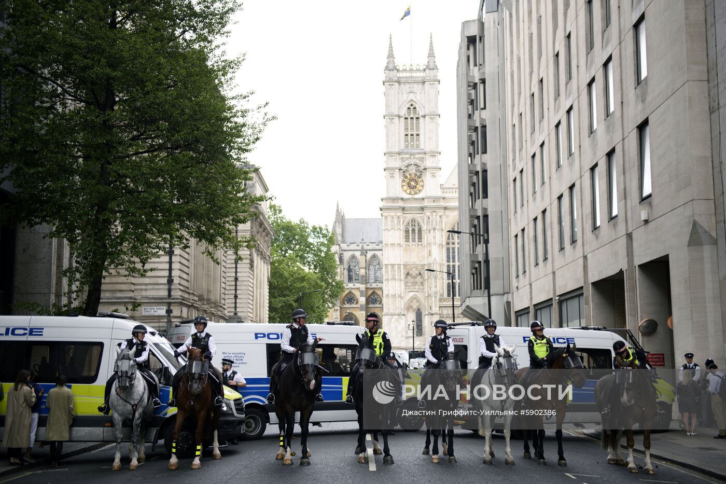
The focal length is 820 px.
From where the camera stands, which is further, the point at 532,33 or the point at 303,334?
the point at 532,33

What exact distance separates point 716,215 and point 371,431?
11.1 m

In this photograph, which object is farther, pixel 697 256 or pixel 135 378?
pixel 697 256

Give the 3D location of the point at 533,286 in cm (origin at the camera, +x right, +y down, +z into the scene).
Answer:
(856, 221, 4084)

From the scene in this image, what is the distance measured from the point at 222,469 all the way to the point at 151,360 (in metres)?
3.53

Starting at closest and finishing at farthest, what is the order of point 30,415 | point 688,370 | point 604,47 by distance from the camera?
point 30,415 < point 688,370 < point 604,47

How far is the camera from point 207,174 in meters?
23.8

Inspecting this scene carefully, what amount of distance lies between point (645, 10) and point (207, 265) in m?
36.4

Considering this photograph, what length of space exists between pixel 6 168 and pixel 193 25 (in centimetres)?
706

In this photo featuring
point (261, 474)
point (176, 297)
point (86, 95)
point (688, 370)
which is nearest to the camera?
point (261, 474)

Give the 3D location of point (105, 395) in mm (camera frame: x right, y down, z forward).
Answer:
(-4446, 2651, 14086)

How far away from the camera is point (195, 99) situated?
2327cm

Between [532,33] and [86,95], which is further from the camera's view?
[532,33]

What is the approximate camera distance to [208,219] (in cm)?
2373

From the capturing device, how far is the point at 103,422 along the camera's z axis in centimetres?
1549

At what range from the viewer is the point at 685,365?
19.9m

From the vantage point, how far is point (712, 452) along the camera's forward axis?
51.6ft

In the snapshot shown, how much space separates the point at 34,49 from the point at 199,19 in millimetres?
5039

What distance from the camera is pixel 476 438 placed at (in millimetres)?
19234

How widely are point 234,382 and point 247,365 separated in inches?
50.6

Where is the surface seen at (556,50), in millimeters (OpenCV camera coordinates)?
(8429, -8350, 35500)

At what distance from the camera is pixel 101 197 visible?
22.1 m

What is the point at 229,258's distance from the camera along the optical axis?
224ft
